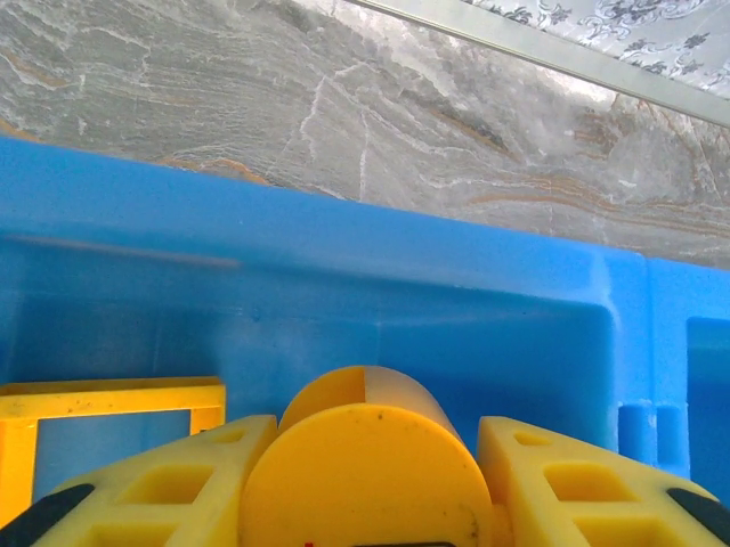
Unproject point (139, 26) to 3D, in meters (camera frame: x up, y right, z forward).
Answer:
(0.093, -0.087, 0.167)

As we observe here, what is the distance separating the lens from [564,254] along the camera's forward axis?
86mm

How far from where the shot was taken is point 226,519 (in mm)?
62

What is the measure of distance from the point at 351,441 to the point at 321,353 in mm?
100

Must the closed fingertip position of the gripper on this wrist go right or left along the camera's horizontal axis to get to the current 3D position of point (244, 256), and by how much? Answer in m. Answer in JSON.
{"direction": "left", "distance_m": 0.020}

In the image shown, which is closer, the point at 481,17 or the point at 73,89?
the point at 73,89

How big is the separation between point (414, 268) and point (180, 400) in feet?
0.29

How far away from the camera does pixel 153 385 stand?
4.89 inches

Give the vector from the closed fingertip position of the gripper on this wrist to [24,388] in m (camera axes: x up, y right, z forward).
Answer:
(0.005, -0.091, 0.022)

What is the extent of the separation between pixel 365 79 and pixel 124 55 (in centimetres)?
9.6

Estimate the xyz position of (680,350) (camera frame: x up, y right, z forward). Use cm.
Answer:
(-1.6, 6.4, 9.2)

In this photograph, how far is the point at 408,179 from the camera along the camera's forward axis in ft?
0.67

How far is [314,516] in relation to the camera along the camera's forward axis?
0.06 meters

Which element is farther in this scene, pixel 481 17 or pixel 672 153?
pixel 672 153

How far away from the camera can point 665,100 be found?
11.49 inches

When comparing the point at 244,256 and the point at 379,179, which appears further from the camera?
the point at 379,179

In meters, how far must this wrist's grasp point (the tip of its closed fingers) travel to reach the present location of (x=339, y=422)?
0.03

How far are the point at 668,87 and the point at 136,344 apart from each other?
347 millimetres

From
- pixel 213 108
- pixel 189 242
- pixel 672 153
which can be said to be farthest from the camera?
pixel 672 153

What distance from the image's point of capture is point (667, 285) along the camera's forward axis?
93 millimetres

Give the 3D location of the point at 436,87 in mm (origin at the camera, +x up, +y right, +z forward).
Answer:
(90, 32, 215)

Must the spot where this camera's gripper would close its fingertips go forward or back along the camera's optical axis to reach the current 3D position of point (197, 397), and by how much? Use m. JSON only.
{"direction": "forward", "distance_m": 0.034}

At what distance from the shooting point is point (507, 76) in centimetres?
23.6

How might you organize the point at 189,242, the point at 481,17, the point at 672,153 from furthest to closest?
1. the point at 672,153
2. the point at 481,17
3. the point at 189,242

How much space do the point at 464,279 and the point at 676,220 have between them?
0.26 m

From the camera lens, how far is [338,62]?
0.645 ft

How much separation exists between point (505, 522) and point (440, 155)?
0.17 m
